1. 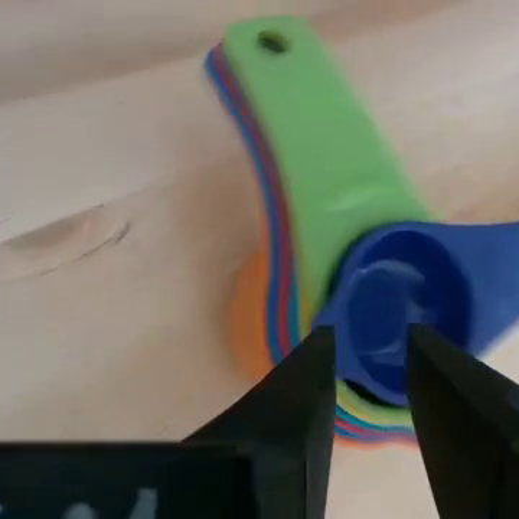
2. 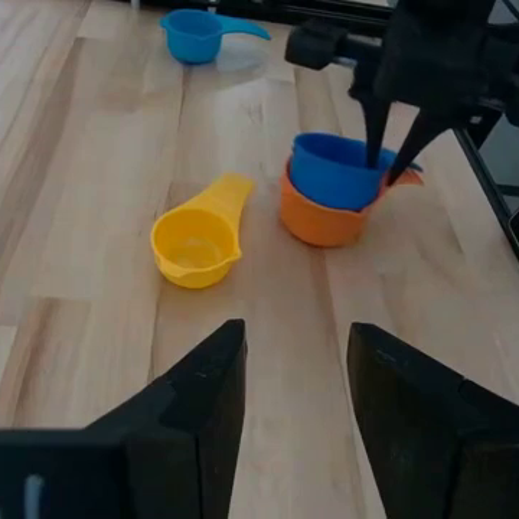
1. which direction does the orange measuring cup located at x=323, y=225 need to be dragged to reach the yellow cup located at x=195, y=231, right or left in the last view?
left
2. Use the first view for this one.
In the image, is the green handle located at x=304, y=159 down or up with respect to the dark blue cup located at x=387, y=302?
up
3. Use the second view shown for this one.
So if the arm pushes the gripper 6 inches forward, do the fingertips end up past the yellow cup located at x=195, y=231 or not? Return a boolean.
false
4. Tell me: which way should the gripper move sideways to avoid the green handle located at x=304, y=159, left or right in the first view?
right
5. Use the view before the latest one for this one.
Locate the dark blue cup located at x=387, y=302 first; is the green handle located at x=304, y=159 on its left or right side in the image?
left
